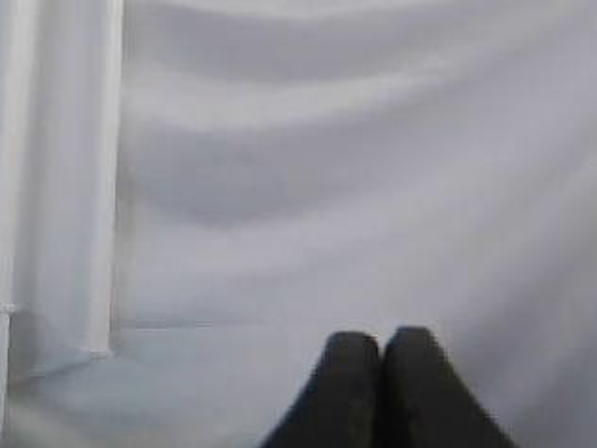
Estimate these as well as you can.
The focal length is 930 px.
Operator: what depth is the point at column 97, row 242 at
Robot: 896 mm.
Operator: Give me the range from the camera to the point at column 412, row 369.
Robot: 103 mm.
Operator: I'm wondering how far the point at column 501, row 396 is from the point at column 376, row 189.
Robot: 243 mm.
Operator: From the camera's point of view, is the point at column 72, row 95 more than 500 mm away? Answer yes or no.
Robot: Yes.
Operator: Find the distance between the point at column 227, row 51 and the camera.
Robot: 867 mm.
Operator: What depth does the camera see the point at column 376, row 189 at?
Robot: 905 mm.
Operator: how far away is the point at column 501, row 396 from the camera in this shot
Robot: 928 mm.
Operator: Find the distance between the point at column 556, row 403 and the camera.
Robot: 929 mm.
